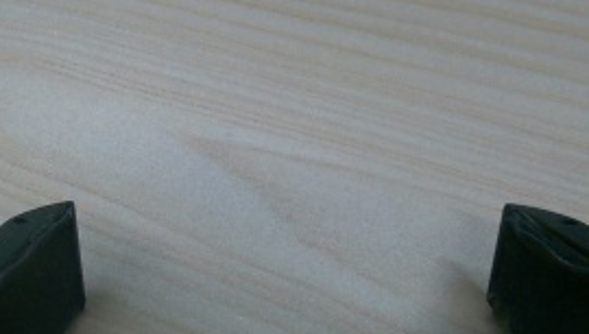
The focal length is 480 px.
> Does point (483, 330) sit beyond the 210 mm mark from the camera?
nope
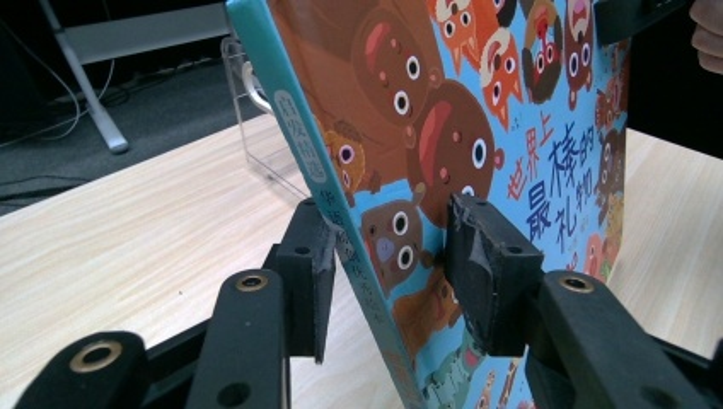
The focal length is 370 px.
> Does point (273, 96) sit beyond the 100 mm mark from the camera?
nope
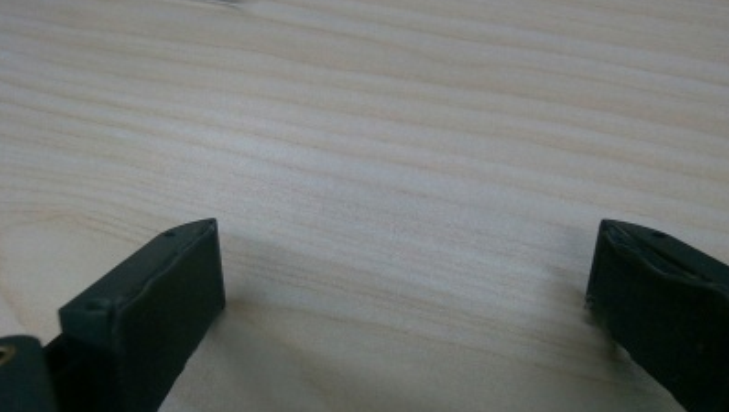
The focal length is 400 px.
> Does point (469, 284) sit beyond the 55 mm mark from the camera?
yep
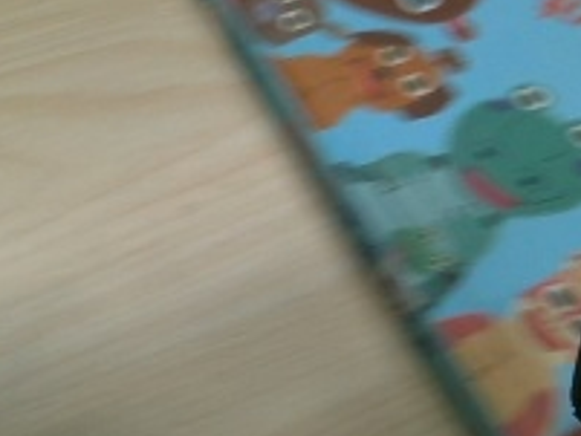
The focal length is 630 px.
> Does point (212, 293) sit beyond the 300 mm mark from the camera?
nope
